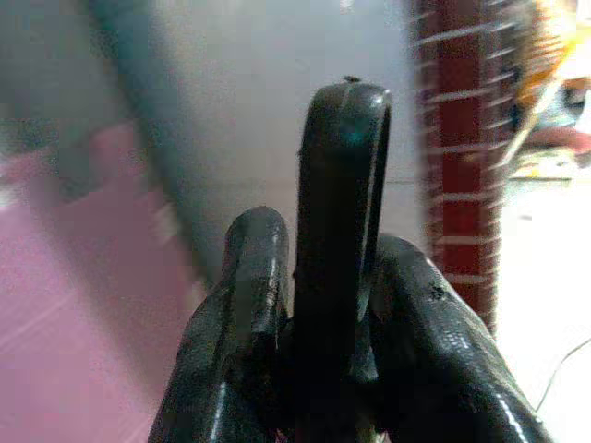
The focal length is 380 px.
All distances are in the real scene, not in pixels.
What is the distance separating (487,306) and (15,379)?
465 millimetres

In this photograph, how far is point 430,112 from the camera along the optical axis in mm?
357

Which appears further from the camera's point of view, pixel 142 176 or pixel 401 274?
pixel 142 176

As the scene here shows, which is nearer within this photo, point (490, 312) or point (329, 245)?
point (329, 245)

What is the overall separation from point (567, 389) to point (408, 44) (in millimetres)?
990

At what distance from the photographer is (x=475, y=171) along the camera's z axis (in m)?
0.365

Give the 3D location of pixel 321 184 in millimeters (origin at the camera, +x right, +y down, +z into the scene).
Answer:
(4, -6, 60)

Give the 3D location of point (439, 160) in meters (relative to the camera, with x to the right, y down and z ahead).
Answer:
(0.140, -0.060, 0.377)

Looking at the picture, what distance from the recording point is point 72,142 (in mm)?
363

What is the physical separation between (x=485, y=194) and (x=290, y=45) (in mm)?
246

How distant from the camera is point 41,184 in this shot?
33.3 cm

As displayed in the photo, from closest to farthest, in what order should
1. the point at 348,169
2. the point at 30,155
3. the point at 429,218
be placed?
the point at 348,169 → the point at 30,155 → the point at 429,218

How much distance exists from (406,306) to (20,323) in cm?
35.9

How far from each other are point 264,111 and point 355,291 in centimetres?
40.8

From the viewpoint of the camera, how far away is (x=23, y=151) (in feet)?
1.056

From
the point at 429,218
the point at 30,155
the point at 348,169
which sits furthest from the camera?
the point at 429,218

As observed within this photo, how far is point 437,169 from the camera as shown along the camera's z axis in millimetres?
382

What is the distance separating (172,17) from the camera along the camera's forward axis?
428mm

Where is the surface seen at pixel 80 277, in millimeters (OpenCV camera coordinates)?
(-210, 55, 362)

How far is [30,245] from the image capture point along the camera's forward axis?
0.322 meters

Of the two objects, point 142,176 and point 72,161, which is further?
point 142,176

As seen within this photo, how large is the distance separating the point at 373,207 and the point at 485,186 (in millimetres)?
351

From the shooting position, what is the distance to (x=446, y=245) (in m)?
0.419
